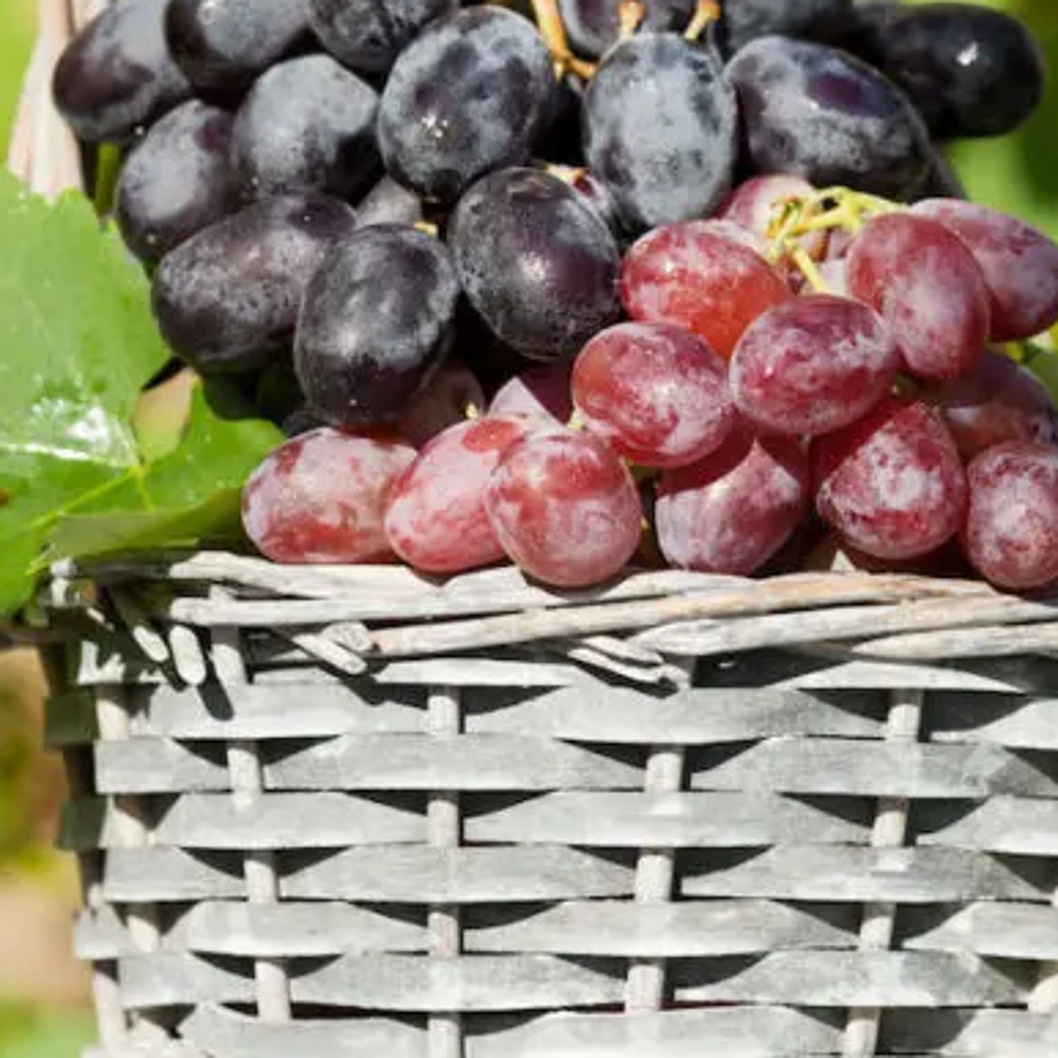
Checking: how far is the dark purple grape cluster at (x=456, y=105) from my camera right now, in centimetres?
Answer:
53.6 centimetres
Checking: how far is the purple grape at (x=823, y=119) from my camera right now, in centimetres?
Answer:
55.1 centimetres
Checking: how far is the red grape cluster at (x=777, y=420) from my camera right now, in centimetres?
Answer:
51.1 centimetres
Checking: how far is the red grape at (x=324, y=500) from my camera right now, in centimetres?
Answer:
52.0 centimetres
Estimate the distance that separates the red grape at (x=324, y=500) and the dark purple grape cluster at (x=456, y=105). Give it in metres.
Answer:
0.055 metres
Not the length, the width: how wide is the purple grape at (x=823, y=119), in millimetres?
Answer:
17 millimetres
